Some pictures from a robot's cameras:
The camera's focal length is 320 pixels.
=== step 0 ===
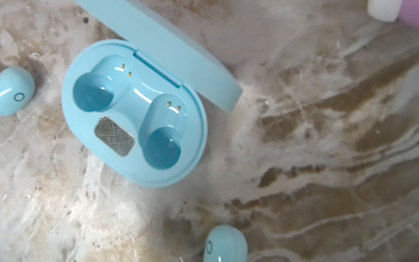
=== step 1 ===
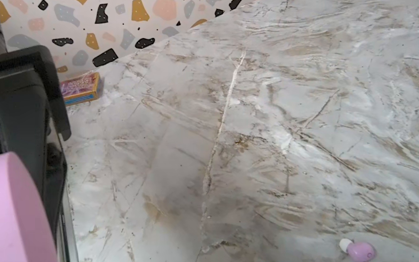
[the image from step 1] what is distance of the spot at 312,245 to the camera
350 mm

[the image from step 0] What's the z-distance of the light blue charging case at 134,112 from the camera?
113 mm

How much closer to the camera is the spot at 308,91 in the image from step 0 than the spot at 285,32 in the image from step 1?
496 mm

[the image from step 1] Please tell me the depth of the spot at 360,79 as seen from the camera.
508 mm

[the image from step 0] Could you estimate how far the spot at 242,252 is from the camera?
120 mm

